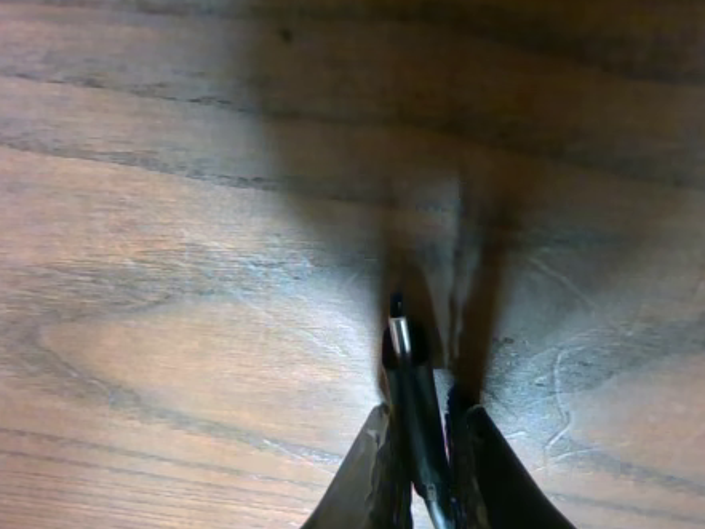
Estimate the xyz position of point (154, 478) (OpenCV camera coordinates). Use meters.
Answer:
(-0.049, 0.054, 0.138)

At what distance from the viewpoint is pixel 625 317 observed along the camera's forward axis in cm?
6.9

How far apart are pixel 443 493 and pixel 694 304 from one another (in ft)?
0.172

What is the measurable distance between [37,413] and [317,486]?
0.210 ft

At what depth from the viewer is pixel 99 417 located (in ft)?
0.390

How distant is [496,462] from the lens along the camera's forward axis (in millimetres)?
69

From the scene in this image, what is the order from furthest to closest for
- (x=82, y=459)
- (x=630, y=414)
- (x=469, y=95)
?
1. (x=82, y=459)
2. (x=630, y=414)
3. (x=469, y=95)

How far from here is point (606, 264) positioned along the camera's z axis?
0.064 meters

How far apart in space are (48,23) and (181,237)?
29mm

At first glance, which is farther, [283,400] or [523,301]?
[283,400]

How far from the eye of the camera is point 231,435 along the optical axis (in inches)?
4.49

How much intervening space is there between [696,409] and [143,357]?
9.7 cm

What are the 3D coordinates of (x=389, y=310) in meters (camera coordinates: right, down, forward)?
(0.006, 0.007, 0.078)

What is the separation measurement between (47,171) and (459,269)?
0.055m

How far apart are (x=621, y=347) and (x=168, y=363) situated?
0.254ft

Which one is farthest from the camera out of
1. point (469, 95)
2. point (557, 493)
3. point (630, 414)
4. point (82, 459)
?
point (82, 459)

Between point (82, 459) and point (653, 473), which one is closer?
point (653, 473)

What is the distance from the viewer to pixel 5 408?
123 millimetres

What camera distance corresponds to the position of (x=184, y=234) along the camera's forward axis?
75 mm

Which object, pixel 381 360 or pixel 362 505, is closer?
pixel 362 505

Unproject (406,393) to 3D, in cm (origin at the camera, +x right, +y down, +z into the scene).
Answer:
(0.9, 2.1, 8.3)

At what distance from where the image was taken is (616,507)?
0.109 meters

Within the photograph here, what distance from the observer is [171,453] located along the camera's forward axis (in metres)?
0.125
